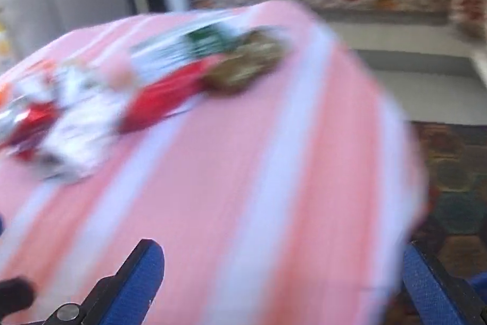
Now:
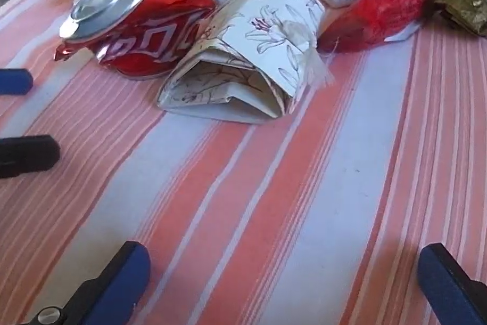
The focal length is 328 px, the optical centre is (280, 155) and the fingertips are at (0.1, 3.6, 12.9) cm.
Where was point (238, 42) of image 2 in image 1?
[55, 141]
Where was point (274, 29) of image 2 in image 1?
[78, 128]
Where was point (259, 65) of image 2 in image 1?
[64, 151]
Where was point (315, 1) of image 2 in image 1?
[117, 100]
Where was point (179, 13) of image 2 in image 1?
[46, 122]
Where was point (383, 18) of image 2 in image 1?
[160, 101]
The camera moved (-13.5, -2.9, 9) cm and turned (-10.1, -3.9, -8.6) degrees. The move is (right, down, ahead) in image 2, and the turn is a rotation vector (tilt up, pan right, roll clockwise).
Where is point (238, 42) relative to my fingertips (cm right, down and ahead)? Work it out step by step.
In image 1: (55, 141)
Lens distortion: too large to triangulate
Depth ≈ 12.1 cm
Right of the camera ≈ -1.6 cm
Down from the camera ≈ -4.4 cm
Offset = (right, down, depth) − fingertips = (-1.6, -4.4, 12.1) − (0.1, 3.6, 12.9) = (-1.7, -8.0, -0.8) cm
Between the fingers? no
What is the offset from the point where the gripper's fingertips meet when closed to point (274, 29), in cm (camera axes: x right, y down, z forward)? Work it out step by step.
In image 1: (78, 128)
Lens distortion: too large to triangulate
Depth ≈ 13.2 cm
Right of the camera ≈ -0.2 cm
Down from the camera ≈ -5.4 cm
Offset = (right, down, depth) − fingertips = (-0.2, -5.4, 13.2) − (0.1, 3.6, 12.9) = (-0.3, -9.0, 0.3) cm
Between the fingers? no
